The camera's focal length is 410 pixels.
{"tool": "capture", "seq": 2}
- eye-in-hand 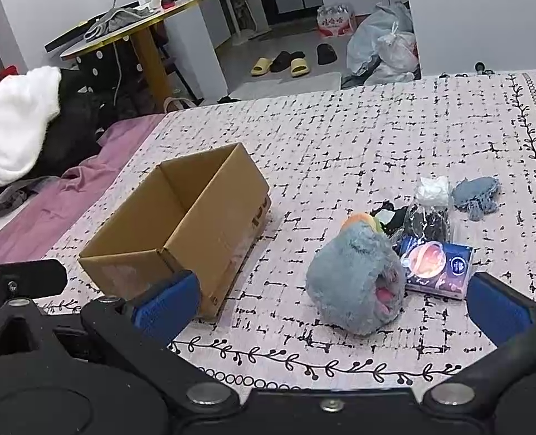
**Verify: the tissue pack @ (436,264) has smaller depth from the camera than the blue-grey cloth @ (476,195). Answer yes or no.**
yes

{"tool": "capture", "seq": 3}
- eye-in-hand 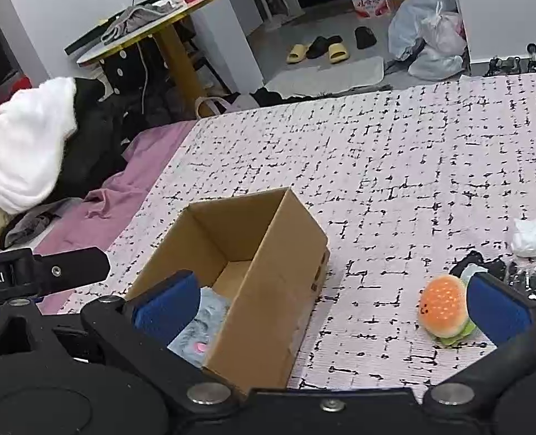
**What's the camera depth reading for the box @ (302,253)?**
384 mm

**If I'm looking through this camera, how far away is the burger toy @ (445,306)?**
320 mm

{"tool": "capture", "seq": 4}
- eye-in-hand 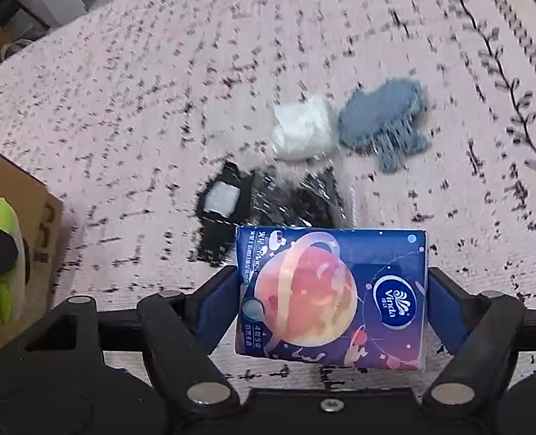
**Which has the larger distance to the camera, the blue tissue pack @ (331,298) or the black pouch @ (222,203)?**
the black pouch

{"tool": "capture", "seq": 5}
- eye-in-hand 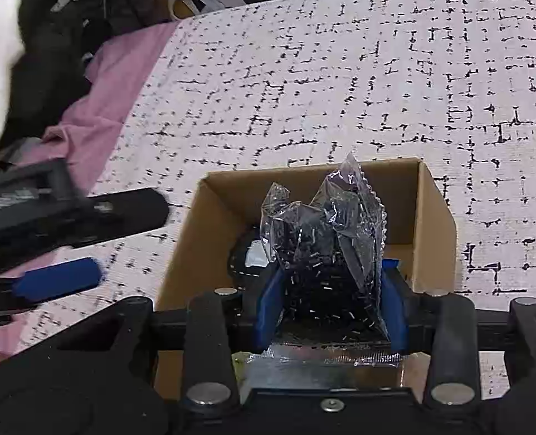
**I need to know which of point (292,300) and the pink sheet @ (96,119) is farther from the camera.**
the pink sheet @ (96,119)

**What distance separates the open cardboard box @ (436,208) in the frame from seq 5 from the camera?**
206 mm

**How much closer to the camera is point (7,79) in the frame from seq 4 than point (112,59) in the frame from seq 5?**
95 mm

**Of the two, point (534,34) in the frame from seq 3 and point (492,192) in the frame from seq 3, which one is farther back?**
point (534,34) in the frame from seq 3

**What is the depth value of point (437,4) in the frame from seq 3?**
1466 mm

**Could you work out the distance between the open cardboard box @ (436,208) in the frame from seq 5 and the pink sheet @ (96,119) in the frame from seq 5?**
558 mm

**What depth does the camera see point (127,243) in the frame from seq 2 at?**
511 mm

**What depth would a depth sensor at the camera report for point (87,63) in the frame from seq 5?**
780 mm

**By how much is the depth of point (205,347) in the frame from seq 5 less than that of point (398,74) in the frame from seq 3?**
1614 mm

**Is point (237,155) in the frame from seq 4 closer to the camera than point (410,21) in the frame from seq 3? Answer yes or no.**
yes

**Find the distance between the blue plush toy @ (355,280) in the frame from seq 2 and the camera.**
344 mm

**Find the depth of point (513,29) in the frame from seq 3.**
1234 mm

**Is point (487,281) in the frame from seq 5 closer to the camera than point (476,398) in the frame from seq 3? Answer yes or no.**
no

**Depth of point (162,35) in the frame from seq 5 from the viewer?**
680 mm

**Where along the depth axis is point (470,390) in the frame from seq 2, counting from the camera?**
55 mm

